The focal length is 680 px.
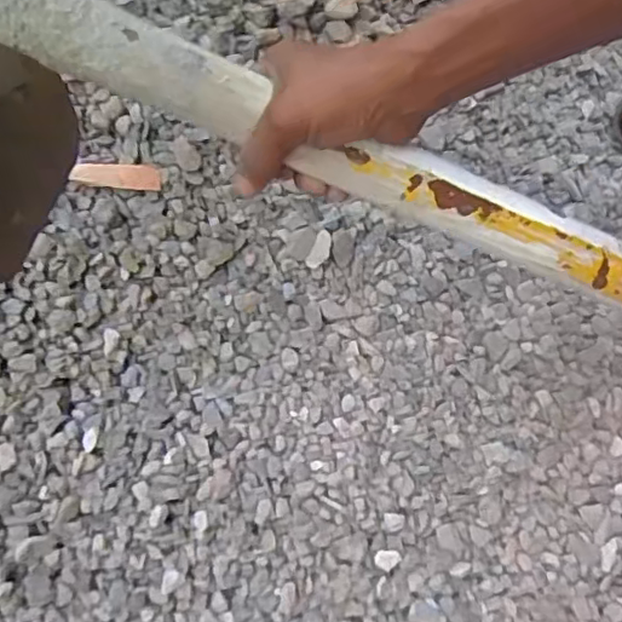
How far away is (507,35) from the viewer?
0.316 m

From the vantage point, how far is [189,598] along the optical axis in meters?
0.647

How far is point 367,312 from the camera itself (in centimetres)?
70.2

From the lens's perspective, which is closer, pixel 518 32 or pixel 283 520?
pixel 518 32

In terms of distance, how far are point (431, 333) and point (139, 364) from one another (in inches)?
11.55

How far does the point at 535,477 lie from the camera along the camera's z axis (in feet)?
2.417

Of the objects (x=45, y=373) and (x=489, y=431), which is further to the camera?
(x=489, y=431)

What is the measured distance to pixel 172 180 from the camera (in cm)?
64.9

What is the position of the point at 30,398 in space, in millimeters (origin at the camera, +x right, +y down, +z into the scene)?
(-238, 72, 612)

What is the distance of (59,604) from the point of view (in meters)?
0.623

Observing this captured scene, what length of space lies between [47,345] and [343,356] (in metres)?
0.274

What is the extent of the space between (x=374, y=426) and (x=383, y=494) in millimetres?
64

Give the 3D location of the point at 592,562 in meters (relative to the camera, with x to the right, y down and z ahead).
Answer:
(0.288, 0.252, 0.719)

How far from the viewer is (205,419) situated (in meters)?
0.667

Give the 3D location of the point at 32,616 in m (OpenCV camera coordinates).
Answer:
(-0.231, 0.250, 0.621)

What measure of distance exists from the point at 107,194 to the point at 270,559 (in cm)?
37.1

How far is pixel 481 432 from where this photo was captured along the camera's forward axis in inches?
28.35

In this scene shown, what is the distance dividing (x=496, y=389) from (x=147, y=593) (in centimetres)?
38.7

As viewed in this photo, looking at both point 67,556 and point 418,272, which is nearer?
point 67,556

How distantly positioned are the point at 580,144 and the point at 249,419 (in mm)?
491

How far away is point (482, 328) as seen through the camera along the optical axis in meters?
0.745

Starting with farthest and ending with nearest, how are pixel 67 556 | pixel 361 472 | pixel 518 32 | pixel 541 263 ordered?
pixel 361 472
pixel 67 556
pixel 541 263
pixel 518 32

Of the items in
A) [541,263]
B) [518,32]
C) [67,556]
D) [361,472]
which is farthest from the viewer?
[361,472]
